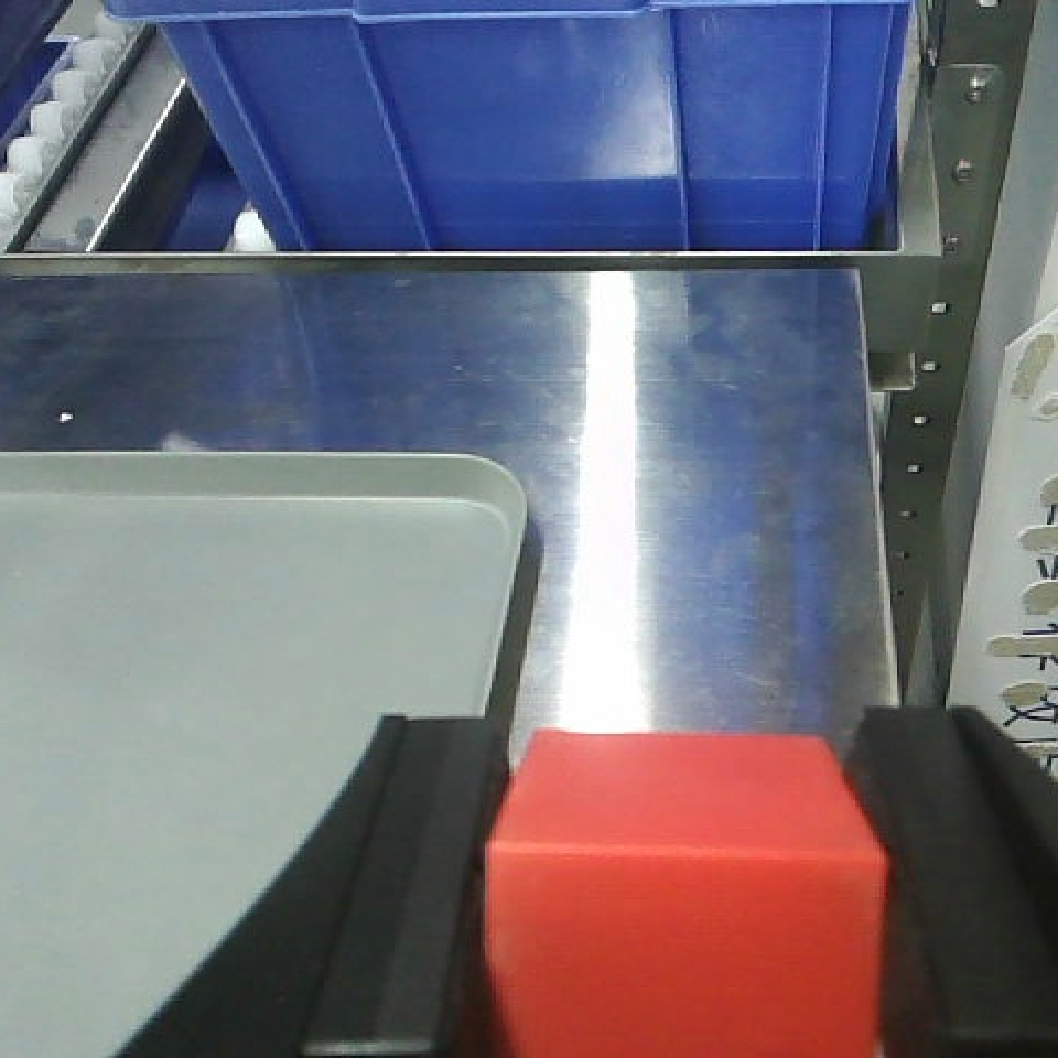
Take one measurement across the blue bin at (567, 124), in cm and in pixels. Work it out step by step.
Physical size ≈ 31.0 cm
Edge pixels: (212, 124), (893, 124)
Apparent size = 893 - 212 = 681 px
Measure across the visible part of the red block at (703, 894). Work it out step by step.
Physical size ≈ 3.2 cm
Edge pixels: (488, 894), (884, 894)
Apparent size = 884 - 488 = 396 px
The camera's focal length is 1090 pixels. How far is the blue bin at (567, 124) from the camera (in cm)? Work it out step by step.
Depth = focal length * physical size / apparent size = 1090 * 31.0 / 681 = 49.6 cm
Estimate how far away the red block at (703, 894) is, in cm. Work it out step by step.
Depth = focal length * physical size / apparent size = 1090 * 3.2 / 396 = 8.8 cm
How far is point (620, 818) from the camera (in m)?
0.091
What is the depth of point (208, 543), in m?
0.392
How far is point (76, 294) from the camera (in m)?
0.537
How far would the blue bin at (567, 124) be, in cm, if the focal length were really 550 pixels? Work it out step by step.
Depth = focal length * physical size / apparent size = 550 * 31.0 / 681 = 25.0 cm
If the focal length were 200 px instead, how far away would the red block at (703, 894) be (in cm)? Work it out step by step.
Depth = focal length * physical size / apparent size = 200 * 3.2 / 396 = 1.6 cm
